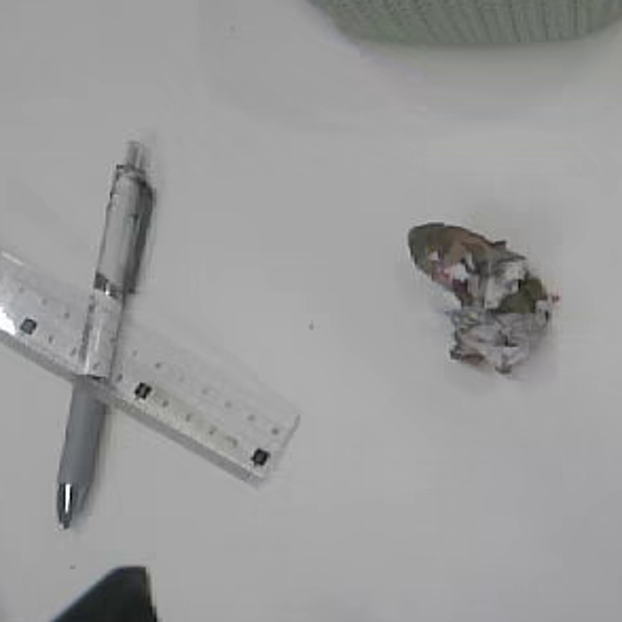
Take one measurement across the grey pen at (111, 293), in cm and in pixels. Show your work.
Physical size ≈ 15.0 cm
Opposite edges: (63, 525), (142, 146)
Apparent size = sqrt((142 - 63)^2 + (525 - 146)^2) = 387 px
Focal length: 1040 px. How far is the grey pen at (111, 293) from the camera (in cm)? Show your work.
Depth = focal length * physical size / apparent size = 1040 * 15.0 / 387 = 40.3 cm
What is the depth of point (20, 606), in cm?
37.8
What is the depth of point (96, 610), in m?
0.10
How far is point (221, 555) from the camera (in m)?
0.37
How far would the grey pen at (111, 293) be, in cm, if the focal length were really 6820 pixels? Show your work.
Depth = focal length * physical size / apparent size = 6820 * 15.0 / 387 = 264.3 cm
